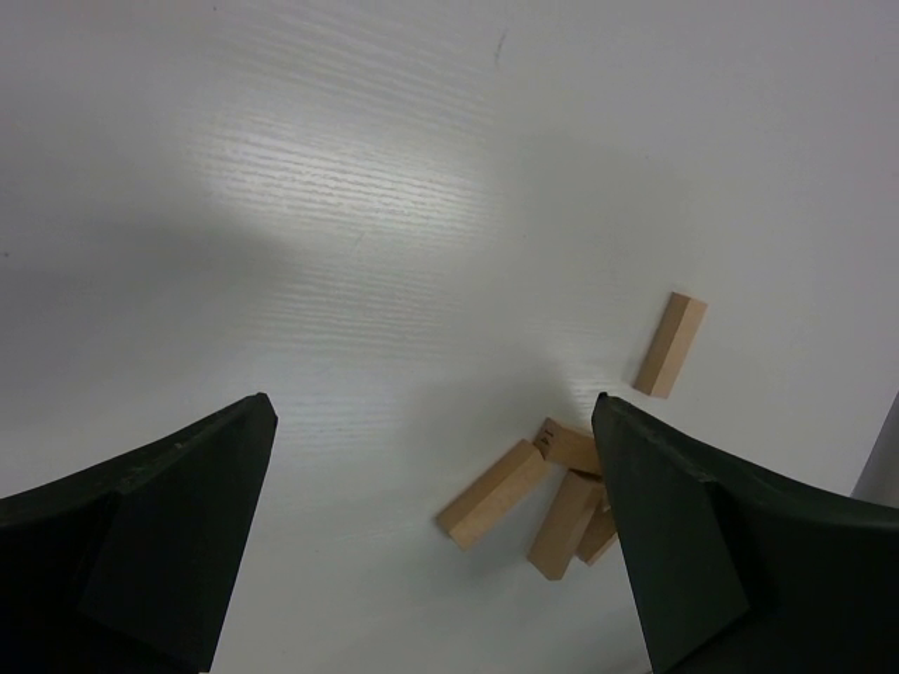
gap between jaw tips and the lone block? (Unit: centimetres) 28.4
